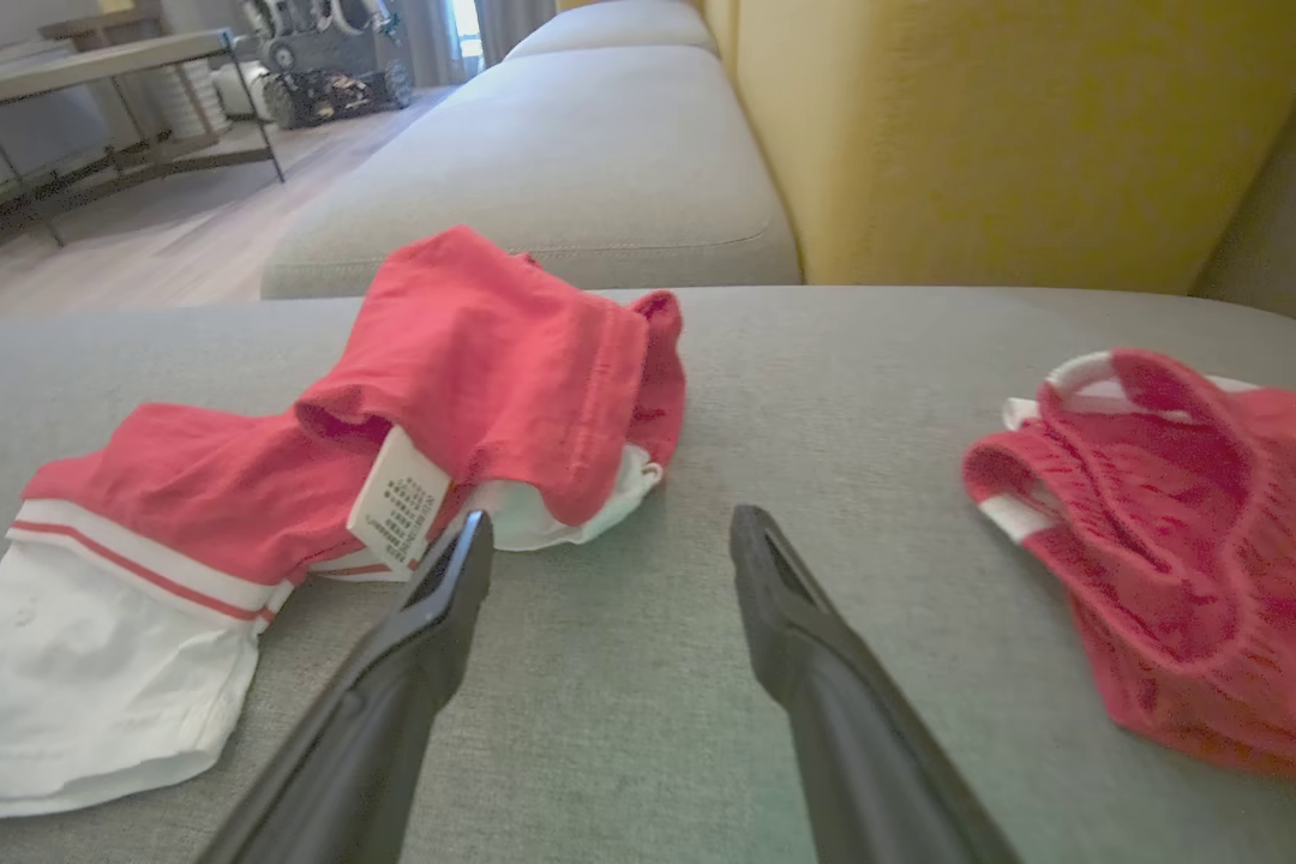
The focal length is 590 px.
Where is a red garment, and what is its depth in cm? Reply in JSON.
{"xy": [1185, 493], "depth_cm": 18.0}
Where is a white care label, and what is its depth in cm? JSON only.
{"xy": [406, 487], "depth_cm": 16.3}
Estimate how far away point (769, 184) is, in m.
0.642
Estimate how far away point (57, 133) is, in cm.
200.6
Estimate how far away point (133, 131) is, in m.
2.367
